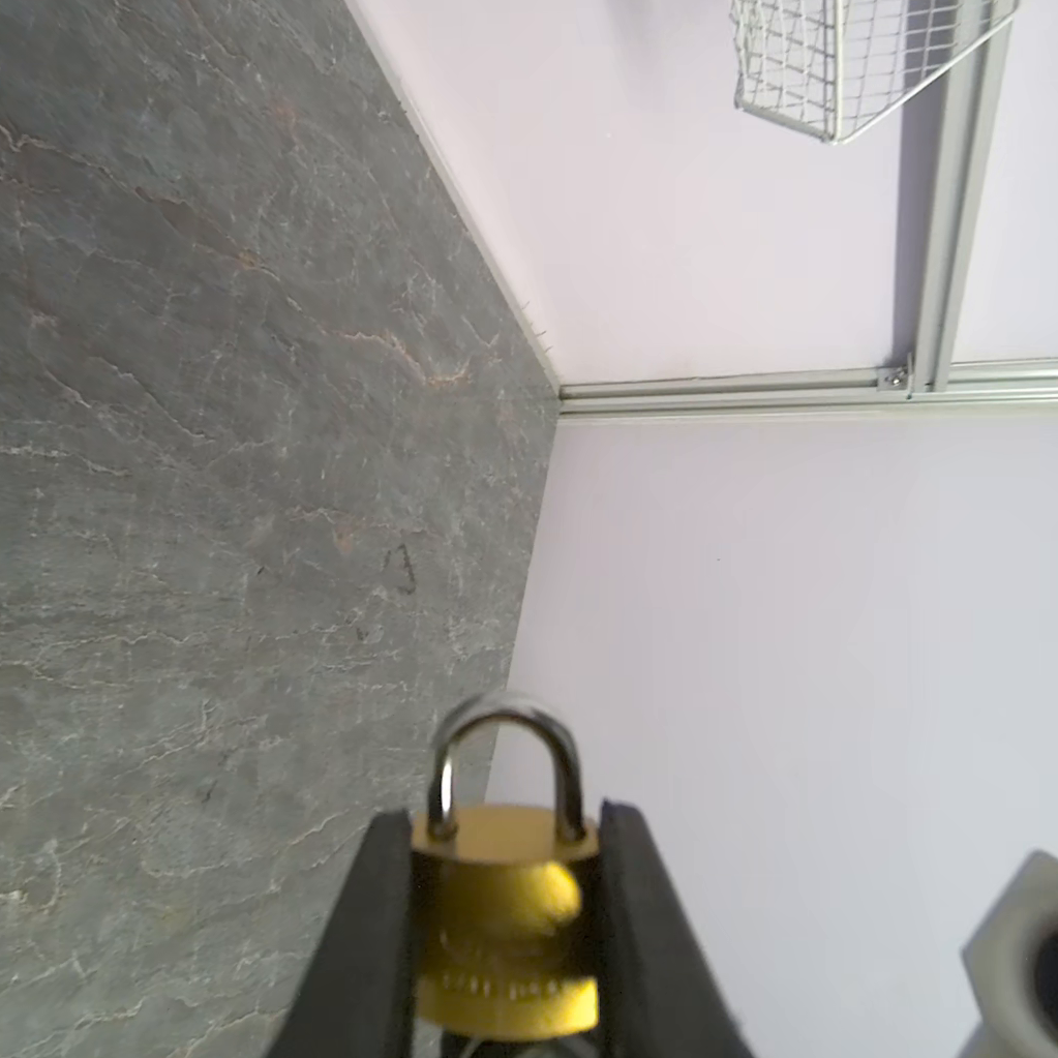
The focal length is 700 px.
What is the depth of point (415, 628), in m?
0.558
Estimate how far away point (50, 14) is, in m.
0.300
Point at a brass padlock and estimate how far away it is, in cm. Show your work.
Pixel: (508, 863)
Edges: (414, 867), (596, 867)
Size in the image = 596 - 414 = 182 px
Real size ~ 2.1 cm
Distance from the camera = focal length * real size / size in the image = 700 * 2.1 / 182 = 8.1 cm
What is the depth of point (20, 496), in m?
0.289
